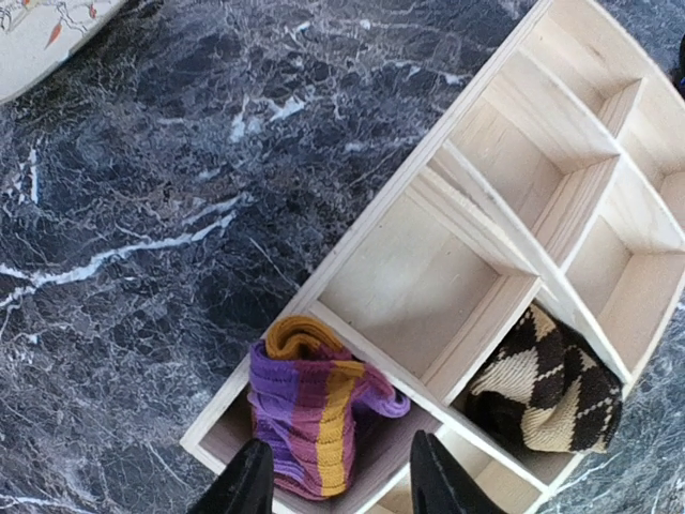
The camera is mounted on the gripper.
Q1. Seen from my wrist camera, is the wooden tray near (541, 193) above or below my line, and how far (mm)? Leave out the unit. Positive means up.
A1. +43

Q2. Does the wooden tray near (541, 193) sit on the left-hand side of the gripper in this picture?
A2. No.

